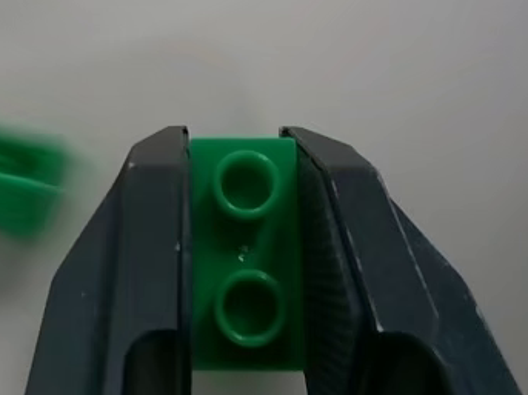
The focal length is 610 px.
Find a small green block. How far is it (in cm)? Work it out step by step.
Position in the image: (240, 262)
Endpoints: (247, 139), (247, 369)
Size in pixels = 369 − 139 = 230 px
Actual size ≈ 3.1 cm
Depth = focal length × actual size ÷ size in pixels = 610 × 3.1 ÷ 230 = 8.2 cm
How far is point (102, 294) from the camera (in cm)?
6.4
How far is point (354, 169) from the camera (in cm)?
8.0
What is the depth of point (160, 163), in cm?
7.6
